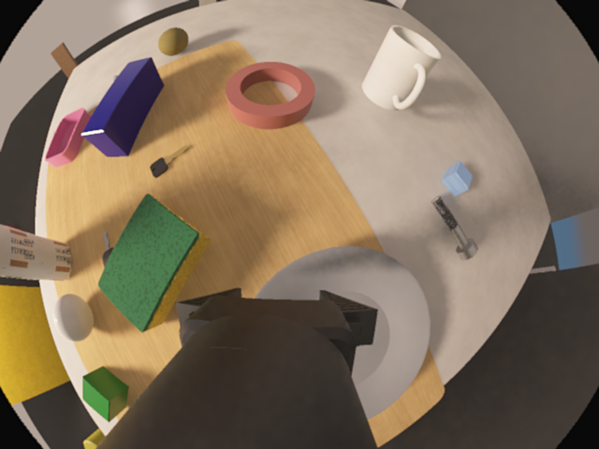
I'd like to know the distance between the key seen at <164, 163> and the plate seen at <375, 289>. A rough figure will do.
Answer:
That's roughly 11 inches.
Quick one: depth of pixel <347, 84>? A rough figure will do.
Answer:
The camera is 11 inches from pixel <347, 84>.
Depth estimate for the key seen at <164, 163>, please. A rough figure will do.
Answer:
8 inches from the camera.
Which lies at a shorter distance from the camera: the ball seen at <80, 313> or the bolt seen at <465, 245>?
Answer:
Should be the ball.
Could you estimate how far pixel <356, 119> is from the camera? A rough figure will do.
Answer:
Somewhere near 10 inches.
Distance of the block seen at <457, 179> from the lens? A rough figure will do.
Answer:
Estimated at 9 inches.
Looking at this photo, is the plate seen at <375, 289> or the sponge seen at <151, 263> farther from where the picture was taken?
Answer:
It's the plate.
